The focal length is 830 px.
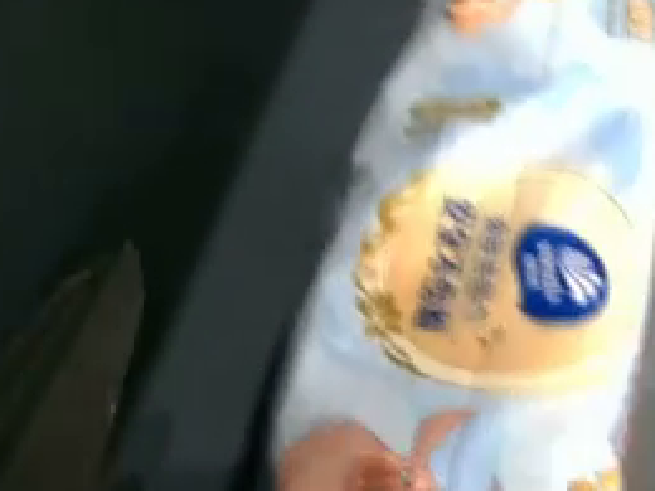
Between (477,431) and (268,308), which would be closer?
(477,431)

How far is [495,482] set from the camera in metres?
0.14

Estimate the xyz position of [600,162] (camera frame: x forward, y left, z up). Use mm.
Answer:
(166, -56, 17)

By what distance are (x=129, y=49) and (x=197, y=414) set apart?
0.552ft

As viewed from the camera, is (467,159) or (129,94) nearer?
(467,159)

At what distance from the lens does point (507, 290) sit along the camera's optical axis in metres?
0.15

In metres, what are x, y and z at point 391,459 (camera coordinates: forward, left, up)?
(0.142, -0.011, -0.038)

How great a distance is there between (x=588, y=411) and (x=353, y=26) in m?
0.24

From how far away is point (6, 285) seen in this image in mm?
318

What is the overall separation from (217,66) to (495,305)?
0.23 metres

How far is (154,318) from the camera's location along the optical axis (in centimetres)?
29.8

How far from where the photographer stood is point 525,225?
161mm

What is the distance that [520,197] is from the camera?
0.539 feet

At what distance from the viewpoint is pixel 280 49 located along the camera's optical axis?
35.2 centimetres

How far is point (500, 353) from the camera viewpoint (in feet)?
0.49

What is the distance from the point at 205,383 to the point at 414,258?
14.1cm

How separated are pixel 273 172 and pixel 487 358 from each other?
0.618ft

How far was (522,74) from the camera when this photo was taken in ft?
0.59

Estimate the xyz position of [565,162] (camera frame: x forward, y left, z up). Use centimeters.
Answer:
(16.7, -4.8, 1.7)

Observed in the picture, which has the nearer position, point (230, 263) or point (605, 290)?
point (605, 290)
